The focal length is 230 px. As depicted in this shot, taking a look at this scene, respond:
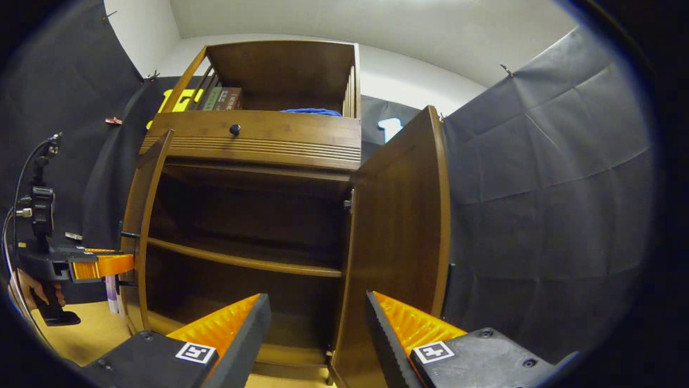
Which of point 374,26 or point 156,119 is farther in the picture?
point 374,26

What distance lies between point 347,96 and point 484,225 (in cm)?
83.1

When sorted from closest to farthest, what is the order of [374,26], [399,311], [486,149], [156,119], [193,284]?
1. [399,311]
2. [156,119]
3. [193,284]
4. [486,149]
5. [374,26]

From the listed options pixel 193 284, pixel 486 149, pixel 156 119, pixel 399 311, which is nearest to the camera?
pixel 399 311

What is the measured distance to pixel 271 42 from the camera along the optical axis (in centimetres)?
61.0

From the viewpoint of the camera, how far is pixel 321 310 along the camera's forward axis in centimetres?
72.4

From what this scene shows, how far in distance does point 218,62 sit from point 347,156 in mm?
739

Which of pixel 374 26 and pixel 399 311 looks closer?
pixel 399 311

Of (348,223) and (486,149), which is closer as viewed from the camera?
(348,223)

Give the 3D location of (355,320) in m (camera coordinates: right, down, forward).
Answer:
(0.026, 0.238, 0.327)

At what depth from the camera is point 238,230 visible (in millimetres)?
706

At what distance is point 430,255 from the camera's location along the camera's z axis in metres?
0.183

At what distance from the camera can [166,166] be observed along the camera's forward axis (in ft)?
1.468

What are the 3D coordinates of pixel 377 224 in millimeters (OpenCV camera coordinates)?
(48, 49, 318)

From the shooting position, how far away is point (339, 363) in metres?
0.331

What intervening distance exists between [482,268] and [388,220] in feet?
2.630

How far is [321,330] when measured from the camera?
62.2cm

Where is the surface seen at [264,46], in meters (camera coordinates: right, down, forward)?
(-0.270, -0.611, 0.625)

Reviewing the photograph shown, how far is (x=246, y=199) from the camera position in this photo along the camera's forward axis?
73.9 centimetres

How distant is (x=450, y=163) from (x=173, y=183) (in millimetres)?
1299

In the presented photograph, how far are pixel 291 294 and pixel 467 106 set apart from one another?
136.6cm

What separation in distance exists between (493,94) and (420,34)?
4.486 ft

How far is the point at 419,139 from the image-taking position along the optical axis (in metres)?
0.227
